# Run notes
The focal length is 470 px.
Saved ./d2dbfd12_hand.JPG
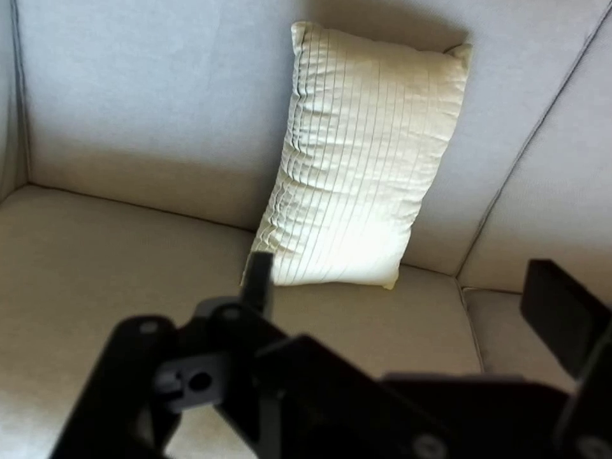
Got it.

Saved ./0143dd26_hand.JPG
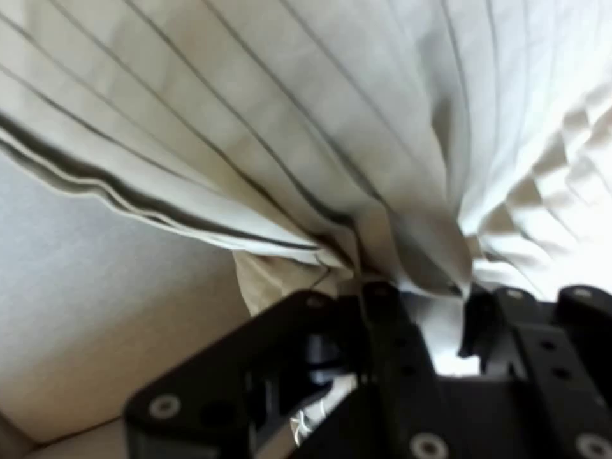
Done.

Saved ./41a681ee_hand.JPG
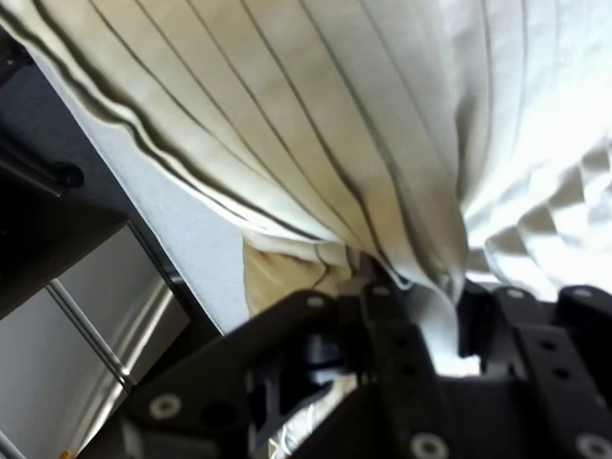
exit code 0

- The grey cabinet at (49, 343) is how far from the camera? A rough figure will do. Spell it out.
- One thousand eighty millimetres.
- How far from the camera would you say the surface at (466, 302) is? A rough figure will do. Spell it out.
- One hundred twenty-five millimetres.
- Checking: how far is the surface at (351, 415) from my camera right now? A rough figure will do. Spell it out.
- Eighty-six millimetres.
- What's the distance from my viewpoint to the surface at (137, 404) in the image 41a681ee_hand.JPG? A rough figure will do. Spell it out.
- Eighty-four millimetres.
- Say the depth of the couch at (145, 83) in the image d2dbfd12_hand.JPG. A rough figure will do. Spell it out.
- Seven hundred thirty-two millimetres.
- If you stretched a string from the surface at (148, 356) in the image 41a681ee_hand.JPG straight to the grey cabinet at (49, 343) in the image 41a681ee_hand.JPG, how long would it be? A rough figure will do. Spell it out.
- Two hundred eighty-eight millimetres.
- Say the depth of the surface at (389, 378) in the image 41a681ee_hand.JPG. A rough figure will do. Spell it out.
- Eighty-six millimetres.
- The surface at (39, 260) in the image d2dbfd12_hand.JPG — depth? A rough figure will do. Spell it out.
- Seven hundred five millimetres.
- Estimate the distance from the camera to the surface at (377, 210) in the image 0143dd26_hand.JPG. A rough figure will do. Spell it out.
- One hundred thirty-five millimetres.
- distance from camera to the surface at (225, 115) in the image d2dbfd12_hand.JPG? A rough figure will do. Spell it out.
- Seven hundred sixty-one millimetres.
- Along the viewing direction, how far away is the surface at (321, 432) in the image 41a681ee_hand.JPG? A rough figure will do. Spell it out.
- Eighty-three millimetres.
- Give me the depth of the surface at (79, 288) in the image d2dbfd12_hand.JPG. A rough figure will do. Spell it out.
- Six hundred eighty millimetres.
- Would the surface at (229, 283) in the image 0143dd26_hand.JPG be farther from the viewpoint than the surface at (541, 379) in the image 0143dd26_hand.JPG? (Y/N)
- Y.
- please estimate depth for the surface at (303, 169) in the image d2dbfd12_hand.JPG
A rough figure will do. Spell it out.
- Six hundred eighty-seven millimetres.
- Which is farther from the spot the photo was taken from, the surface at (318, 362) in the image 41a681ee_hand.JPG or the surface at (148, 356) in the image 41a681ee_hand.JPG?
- The surface at (148, 356) in the image 41a681ee_hand.JPG.
